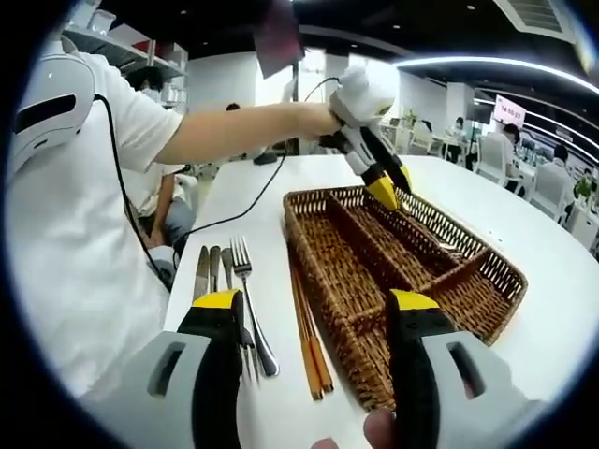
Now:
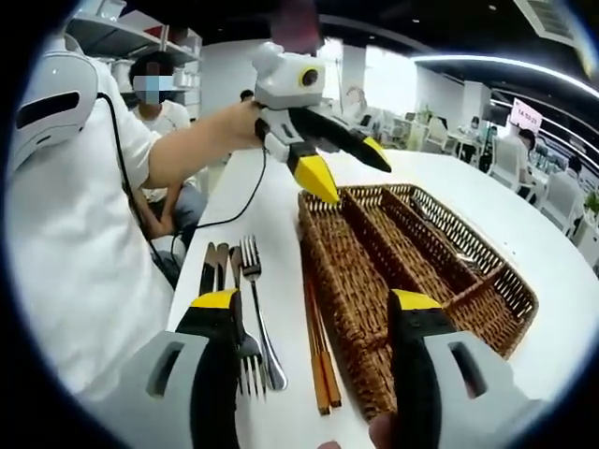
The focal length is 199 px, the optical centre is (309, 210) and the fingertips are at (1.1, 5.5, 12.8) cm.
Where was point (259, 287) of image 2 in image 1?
[249, 282]
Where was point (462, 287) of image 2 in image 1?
[444, 271]
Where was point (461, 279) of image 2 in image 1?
[444, 265]
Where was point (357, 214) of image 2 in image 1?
[340, 214]
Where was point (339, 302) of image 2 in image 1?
[325, 293]
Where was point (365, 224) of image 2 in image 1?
[348, 223]
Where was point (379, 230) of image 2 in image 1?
[362, 227]
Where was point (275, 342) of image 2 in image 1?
[266, 331]
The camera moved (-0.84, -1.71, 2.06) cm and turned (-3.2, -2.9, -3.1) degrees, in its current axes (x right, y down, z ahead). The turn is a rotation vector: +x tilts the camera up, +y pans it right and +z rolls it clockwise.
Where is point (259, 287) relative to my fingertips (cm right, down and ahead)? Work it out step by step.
Same point in image 1: (249, 282)
Lens distortion: small
With the camera's turn undone = (249, 282) rotated by (3.2, 2.9, 3.1) degrees = (257, 266)
Parallax in y = 266 − 287 = -21 px
Pixels from centre = 266 − 210 = 56 px
Depth = (focal length × move down − pixels from centre × move ahead) / parallax = (199 × (-1.71) − 56 × 2.06) / (-21) = (-340.29 − 115.36) / (-21) = -455.65 / (-21) = 21.7 cm
Right of the camera ≈ -5.9 cm
Down from the camera ≈ 9.1 cm
Offset = (right, down, depth) − fingertips = (-5.9, 9.1, 21.7) − (1.1, 5.5, 12.8) = (-7.0, 3.6, 8.9) cm
Would the fingertips close on that exact spot? no
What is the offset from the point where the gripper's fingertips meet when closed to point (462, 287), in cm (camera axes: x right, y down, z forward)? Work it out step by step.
Same point in image 1: (444, 271)
Lens distortion: too large to triangulate
Depth by eye ≈ 17.7 cm
Right of the camera ≈ 19.0 cm
Down from the camera ≈ 9.6 cm
Offset = (right, down, depth) − fingertips = (19.0, 9.6, 17.7) − (1.1, 5.5, 12.8) = (17.9, 4.1, 4.9) cm
Would the fingertips close on that exact spot? no
